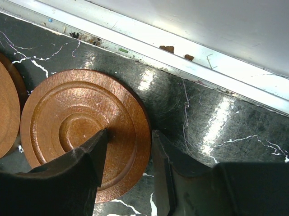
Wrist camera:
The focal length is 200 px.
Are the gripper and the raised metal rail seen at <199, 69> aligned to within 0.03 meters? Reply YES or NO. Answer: NO.
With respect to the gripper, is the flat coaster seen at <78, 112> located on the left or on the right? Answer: Left.
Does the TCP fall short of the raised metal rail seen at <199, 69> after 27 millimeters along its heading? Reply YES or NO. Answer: YES.
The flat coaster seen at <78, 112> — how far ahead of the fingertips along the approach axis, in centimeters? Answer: Roughly 1.3 centimeters.
